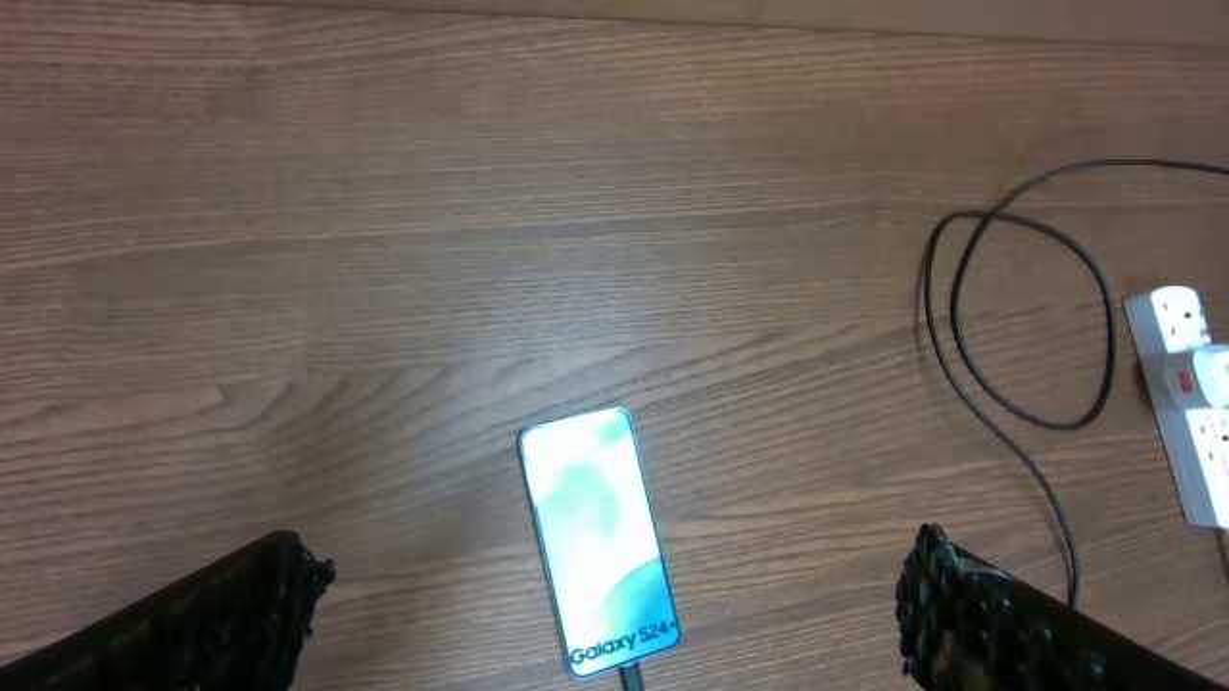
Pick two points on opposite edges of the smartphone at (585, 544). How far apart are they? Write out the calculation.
Physical size ≈ 7.4 cm
Opposite edges: (543, 554), (656, 529)
Apparent size = sqrt((656 - 543)^2 + (554 - 529)^2) = 116 px
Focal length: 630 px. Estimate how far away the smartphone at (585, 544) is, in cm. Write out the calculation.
Depth = focal length * physical size / apparent size = 630 * 7.4 / 116 = 40.2 cm
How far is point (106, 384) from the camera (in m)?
0.354
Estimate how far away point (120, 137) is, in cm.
37.8
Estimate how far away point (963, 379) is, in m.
0.502
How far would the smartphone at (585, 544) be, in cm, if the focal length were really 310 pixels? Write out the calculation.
Depth = focal length * physical size / apparent size = 310 * 7.4 / 116 = 19.8 cm
